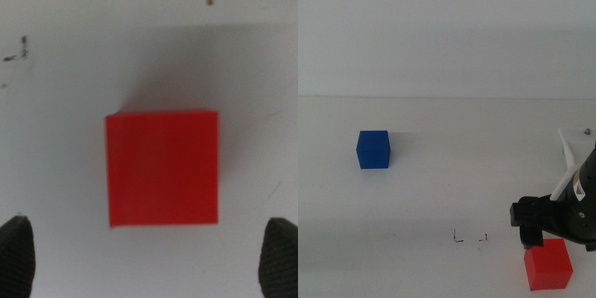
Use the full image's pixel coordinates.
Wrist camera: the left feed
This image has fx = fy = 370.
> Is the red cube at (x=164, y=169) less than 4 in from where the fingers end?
Yes
